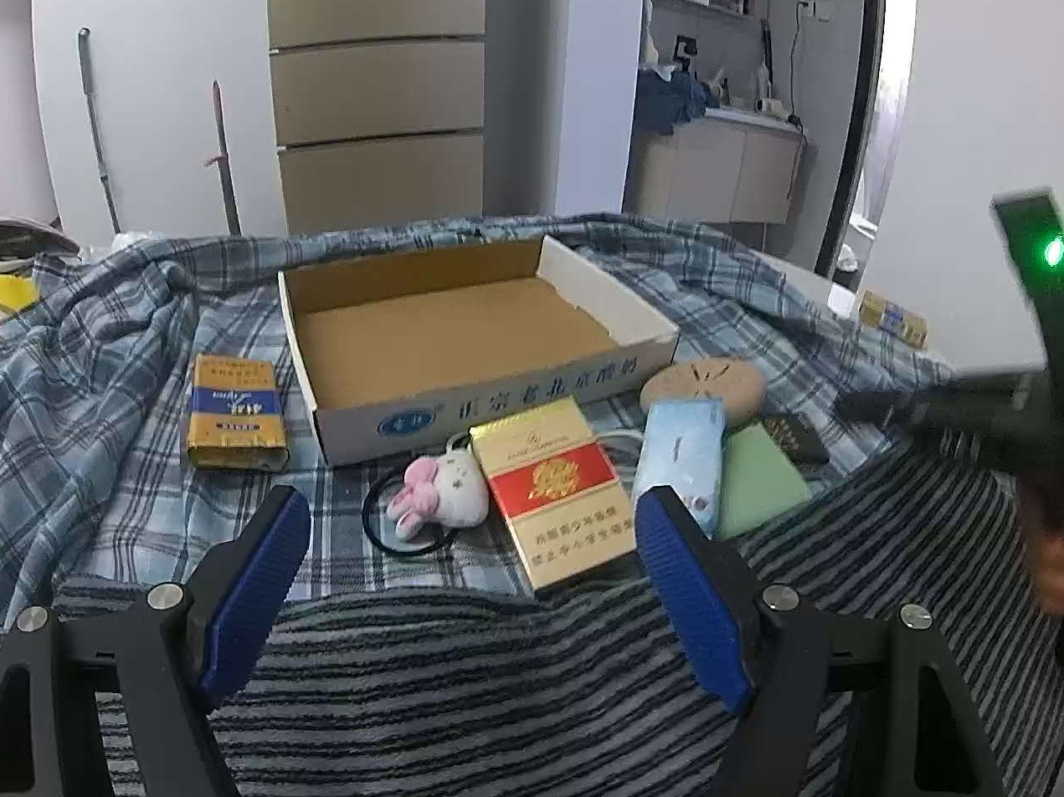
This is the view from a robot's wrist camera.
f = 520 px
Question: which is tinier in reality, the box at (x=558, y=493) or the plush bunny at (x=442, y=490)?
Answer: plush bunny

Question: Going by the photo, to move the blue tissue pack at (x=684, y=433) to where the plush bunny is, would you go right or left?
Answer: left

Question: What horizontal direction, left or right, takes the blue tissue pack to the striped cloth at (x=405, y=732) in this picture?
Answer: left

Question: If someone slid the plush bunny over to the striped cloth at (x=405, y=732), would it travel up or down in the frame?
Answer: down

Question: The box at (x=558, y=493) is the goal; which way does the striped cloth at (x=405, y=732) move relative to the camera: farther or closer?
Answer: farther

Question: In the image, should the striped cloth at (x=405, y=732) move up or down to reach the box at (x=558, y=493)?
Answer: up

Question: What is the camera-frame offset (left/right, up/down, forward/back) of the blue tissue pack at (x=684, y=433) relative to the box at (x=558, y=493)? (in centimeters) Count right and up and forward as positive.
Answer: [7.1, 2.2, 2.5]

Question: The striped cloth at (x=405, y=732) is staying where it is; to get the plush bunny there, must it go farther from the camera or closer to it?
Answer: closer

